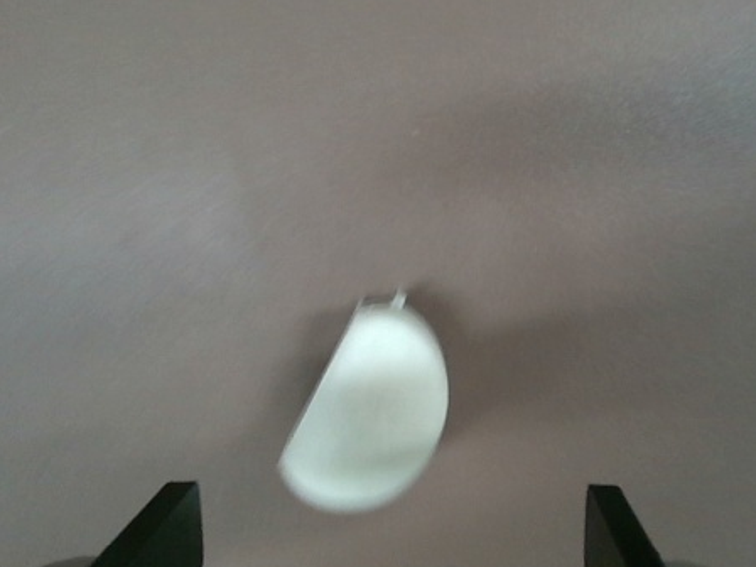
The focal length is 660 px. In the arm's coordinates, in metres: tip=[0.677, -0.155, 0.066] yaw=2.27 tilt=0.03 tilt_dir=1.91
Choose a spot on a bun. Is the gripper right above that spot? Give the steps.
Bun: at (367, 409)
Spot straight below the gripper: (396, 475)
Error right in the image ≈ -0.008 m
Error up in the image ≈ 0.020 m
Image right, in the arm's axes = (cos(yaw), sin(yaw)) = (cos(2.27), sin(2.27)) = (-0.644, 0.765)
Image up, in the arm's axes = (-sin(yaw), cos(yaw)) = (-0.765, -0.644)
Move = error right × image right + error up × image up = -0.008 × (-0.644, 0.765) + 0.020 × (-0.765, -0.644) = (-0.010, -0.019) m
Goal = tip + move = (0.677, -0.155) + (-0.010, -0.019) = (0.667, -0.174) m
Distance to move = √((-0.010)² + (-0.019)²) = 0.021 m
Lined up (within 0.02 m)? 0.021 ≥ 0.02, so no
